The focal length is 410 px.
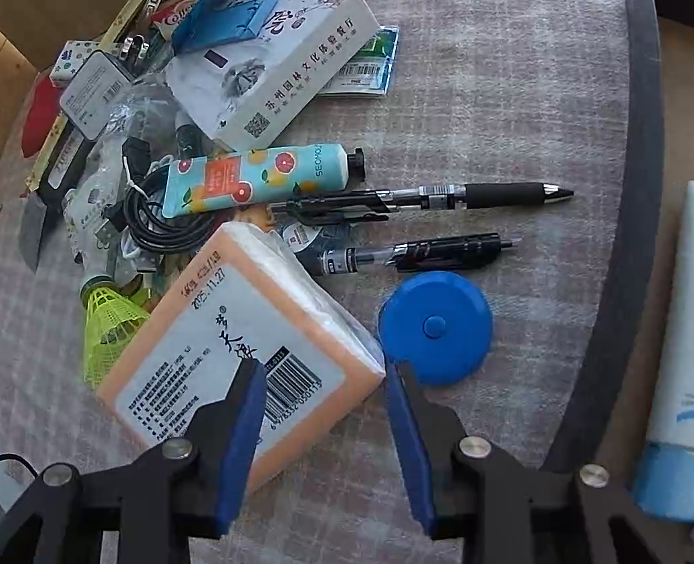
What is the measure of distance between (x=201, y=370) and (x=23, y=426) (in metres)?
0.32

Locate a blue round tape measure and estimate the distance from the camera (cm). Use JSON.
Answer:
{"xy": [434, 330], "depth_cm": 17.1}

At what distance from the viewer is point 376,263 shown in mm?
187

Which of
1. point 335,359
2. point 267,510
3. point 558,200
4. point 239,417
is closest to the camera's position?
point 239,417

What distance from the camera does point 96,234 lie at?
24.8cm

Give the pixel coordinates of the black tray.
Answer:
[638, 119]

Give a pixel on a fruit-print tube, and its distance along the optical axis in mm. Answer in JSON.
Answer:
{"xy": [257, 176], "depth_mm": 204}

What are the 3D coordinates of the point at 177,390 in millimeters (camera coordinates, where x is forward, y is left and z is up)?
(157, 70, -46)

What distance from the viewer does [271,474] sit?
0.524 feet

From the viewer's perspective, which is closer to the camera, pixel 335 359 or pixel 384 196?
pixel 335 359

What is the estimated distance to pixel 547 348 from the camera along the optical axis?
0.16 metres

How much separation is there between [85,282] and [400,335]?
0.20 m

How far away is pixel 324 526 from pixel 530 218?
0.592 ft

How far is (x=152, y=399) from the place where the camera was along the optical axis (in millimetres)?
159

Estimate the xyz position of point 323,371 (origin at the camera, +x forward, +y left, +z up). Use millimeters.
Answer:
(149, 9, -33)

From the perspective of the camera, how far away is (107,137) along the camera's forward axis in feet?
0.88

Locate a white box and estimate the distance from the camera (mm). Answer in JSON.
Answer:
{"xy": [271, 65], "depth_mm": 196}

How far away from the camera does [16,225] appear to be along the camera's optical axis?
37.6 cm

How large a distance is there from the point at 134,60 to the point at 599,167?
389mm

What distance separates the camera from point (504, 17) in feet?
0.66

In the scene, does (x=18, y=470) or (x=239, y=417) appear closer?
(x=239, y=417)
